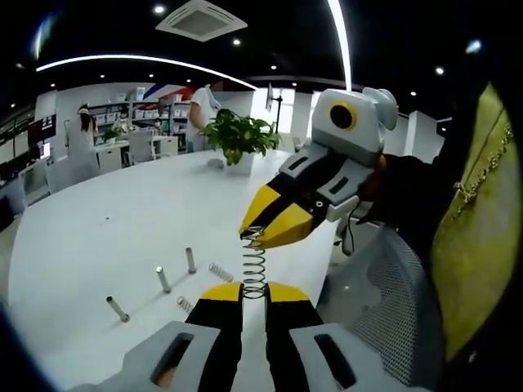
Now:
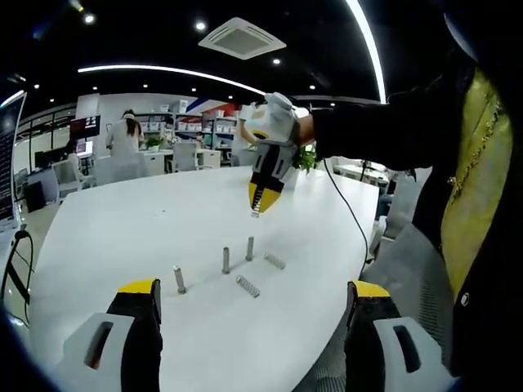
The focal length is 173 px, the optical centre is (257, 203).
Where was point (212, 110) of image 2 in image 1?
[169, 95]
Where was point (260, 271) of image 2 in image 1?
[204, 287]
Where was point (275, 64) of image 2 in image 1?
[235, 45]
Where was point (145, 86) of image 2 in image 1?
[101, 76]
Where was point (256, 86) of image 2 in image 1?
[215, 69]
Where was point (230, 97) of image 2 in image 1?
[189, 81]
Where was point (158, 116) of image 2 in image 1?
[115, 106]
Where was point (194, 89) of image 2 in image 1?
[151, 75]
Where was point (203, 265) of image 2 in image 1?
[143, 285]
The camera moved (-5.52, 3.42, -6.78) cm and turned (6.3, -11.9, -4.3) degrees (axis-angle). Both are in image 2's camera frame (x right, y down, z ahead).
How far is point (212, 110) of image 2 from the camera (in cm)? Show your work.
Same point in image 1: (169, 95)
Lens distortion: too large to triangulate
Estimated depth ≈ 520.4 cm
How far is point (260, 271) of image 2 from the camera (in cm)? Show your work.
Same point in image 1: (204, 287)
Lens distortion: too large to triangulate
Estimated depth ≈ 33.6 cm
